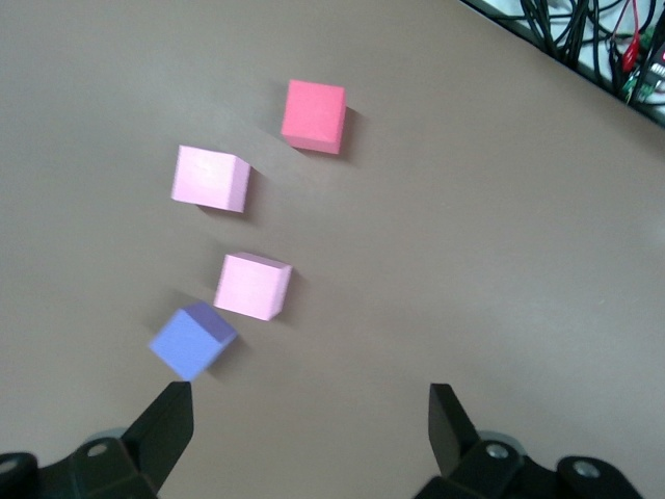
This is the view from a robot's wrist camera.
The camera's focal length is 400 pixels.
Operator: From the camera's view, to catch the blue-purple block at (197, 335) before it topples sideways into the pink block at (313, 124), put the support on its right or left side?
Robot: Right.
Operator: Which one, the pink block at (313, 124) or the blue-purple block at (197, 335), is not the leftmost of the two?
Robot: The pink block.
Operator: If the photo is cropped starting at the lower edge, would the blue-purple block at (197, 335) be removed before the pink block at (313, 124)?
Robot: Yes.
